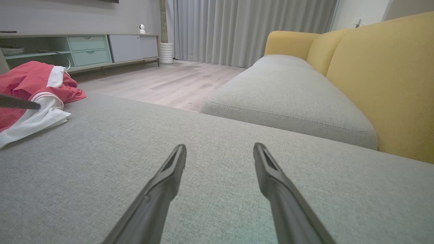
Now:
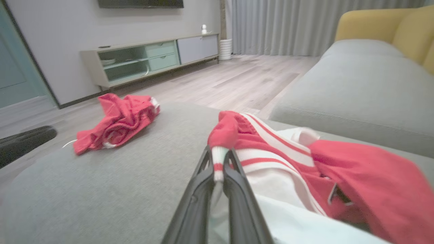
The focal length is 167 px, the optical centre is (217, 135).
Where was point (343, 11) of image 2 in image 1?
[271, 30]
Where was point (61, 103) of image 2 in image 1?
out of view
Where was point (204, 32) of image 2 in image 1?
[142, 31]
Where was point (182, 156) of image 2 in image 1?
[63, 144]
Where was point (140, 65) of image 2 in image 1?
[59, 58]
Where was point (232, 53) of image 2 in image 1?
[174, 58]
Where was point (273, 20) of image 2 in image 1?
[213, 31]
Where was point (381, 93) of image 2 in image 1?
[291, 91]
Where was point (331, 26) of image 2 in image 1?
[261, 43]
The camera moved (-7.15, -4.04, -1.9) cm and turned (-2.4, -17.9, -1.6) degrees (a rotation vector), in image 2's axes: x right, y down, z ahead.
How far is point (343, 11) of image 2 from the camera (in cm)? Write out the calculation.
Match in image 1: (271, 30)
Lens distortion: too large to triangulate
Depth ≈ 252.6 cm
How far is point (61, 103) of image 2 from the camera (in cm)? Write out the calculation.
Match in image 1: out of view, so can't triangulate
Depth ≈ 169.0 cm
